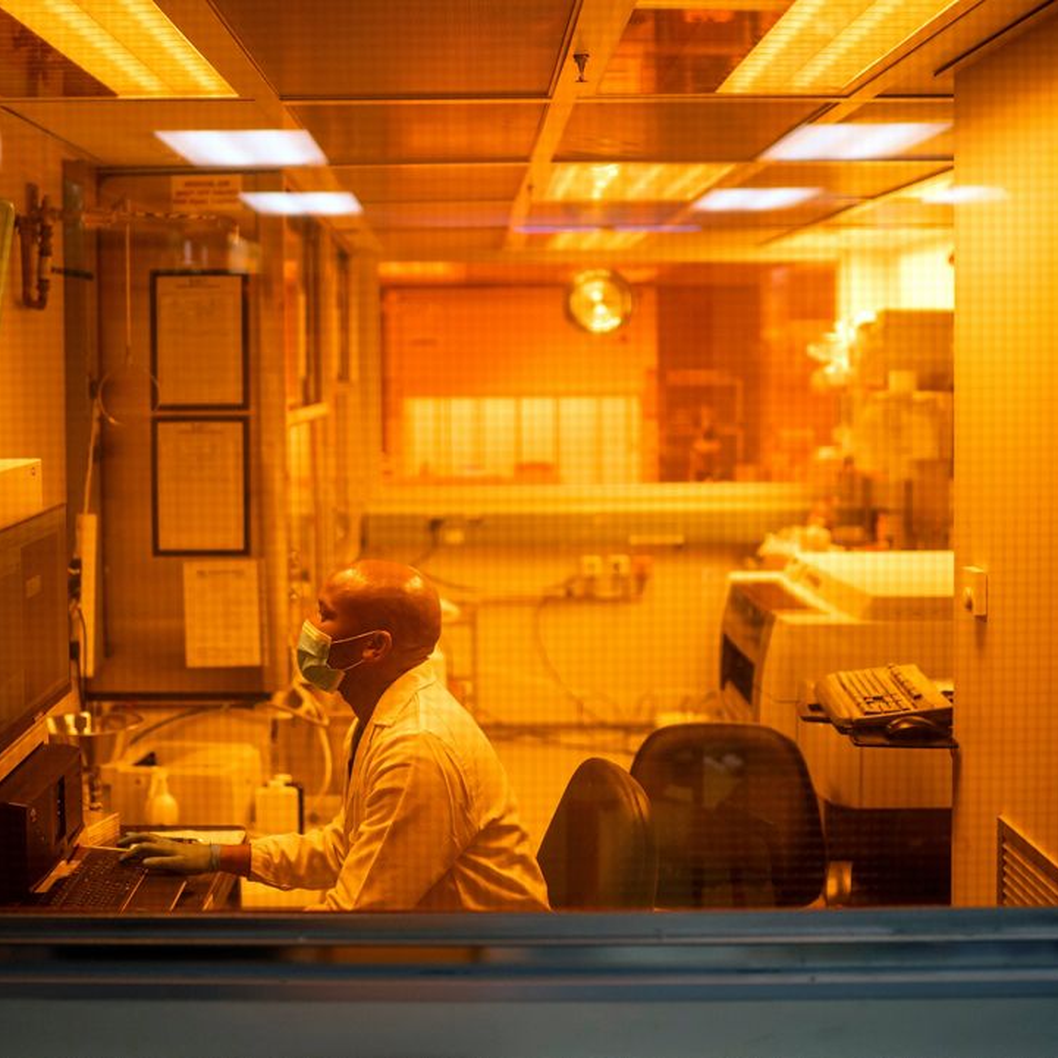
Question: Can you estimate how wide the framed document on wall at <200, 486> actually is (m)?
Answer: 0.21 m

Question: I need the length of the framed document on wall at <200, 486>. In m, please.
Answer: 0.30 m

